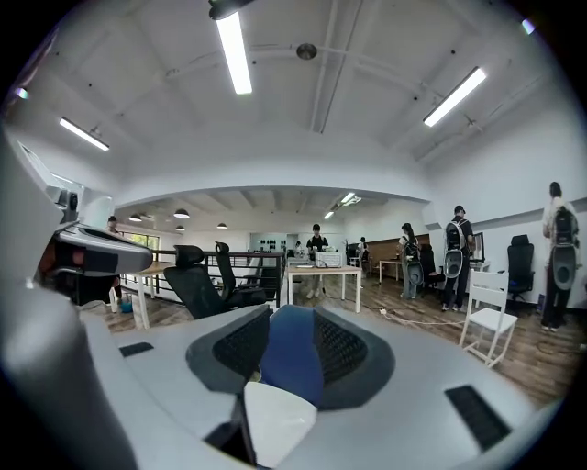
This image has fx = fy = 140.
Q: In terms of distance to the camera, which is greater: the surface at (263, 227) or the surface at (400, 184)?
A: surface at (263, 227)
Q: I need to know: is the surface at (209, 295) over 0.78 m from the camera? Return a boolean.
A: True
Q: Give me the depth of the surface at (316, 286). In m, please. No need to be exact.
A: 2.9
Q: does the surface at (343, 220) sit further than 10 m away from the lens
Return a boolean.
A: False
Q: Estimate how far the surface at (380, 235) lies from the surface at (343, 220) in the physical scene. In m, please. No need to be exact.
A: 1.5
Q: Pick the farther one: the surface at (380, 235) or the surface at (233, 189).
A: surface at (380, 235)
